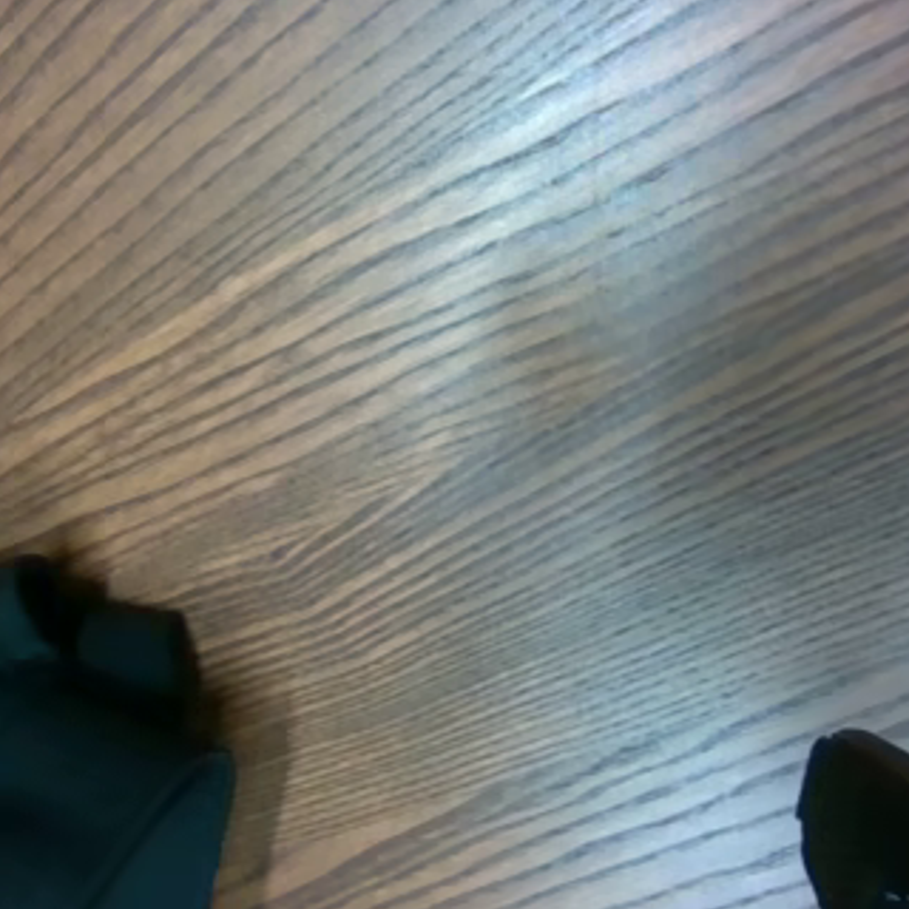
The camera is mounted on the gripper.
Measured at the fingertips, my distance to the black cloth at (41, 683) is 0.199 meters.
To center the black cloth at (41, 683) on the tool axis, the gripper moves 0.096 meters to the left and 0.104 meters down.
